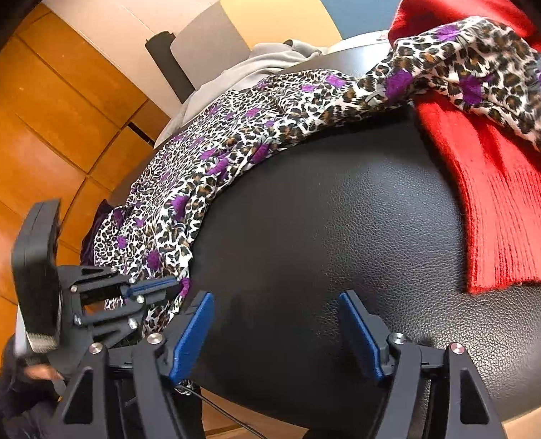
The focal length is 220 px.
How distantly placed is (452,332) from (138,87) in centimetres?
187.2

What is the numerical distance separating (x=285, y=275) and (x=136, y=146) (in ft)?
4.859

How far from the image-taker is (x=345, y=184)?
0.172 m

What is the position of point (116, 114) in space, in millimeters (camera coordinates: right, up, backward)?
(-1008, 707, -1081)

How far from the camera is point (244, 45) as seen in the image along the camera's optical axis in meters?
0.778

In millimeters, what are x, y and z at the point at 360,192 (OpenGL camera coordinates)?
(69, 21, -161)

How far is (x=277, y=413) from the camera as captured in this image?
0.349ft

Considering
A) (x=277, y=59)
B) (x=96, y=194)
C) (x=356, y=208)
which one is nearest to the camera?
(x=356, y=208)

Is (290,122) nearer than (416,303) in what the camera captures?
No

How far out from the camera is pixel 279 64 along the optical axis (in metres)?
0.673

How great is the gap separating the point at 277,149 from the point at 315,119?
5.4 centimetres

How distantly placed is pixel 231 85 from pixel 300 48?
32.8 cm

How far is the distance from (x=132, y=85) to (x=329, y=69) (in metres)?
1.559

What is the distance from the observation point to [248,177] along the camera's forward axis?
0.248 meters

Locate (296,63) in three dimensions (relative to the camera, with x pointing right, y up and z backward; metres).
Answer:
(0.094, 0.586, -0.677)

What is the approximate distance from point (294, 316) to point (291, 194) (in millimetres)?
106

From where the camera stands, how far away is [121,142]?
1.120 metres

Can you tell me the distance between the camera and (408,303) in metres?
0.104

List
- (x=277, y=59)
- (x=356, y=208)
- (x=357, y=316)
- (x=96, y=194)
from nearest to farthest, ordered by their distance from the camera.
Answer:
1. (x=357, y=316)
2. (x=356, y=208)
3. (x=277, y=59)
4. (x=96, y=194)

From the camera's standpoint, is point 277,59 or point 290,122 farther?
point 277,59

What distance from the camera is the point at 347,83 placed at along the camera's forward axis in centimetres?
23.1

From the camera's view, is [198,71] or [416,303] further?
[198,71]

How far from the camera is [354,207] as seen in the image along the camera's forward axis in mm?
157
